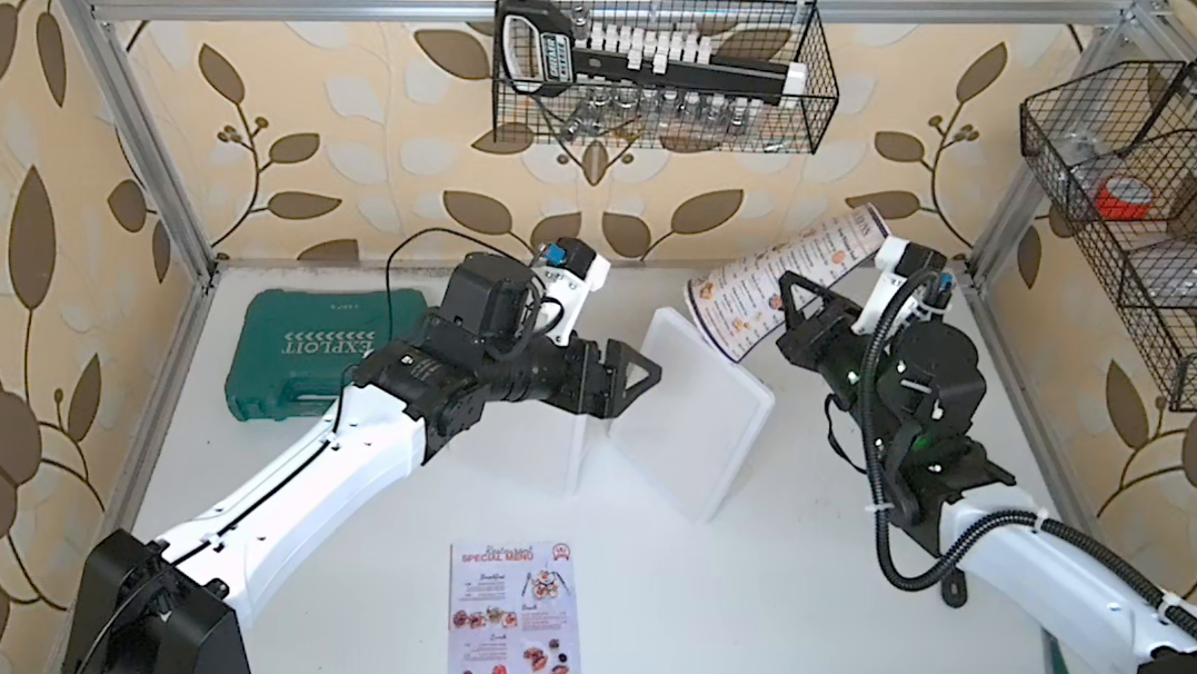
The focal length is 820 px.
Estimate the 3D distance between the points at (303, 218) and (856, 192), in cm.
79.6
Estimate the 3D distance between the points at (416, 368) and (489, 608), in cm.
41.2
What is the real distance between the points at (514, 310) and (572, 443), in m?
0.32
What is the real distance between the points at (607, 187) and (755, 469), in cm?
44.0
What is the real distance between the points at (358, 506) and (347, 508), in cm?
1.3
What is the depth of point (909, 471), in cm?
64.3
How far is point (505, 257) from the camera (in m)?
0.65
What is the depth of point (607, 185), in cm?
115.4
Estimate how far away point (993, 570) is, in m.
0.57
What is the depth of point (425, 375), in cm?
58.8
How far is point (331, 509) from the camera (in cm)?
51.1
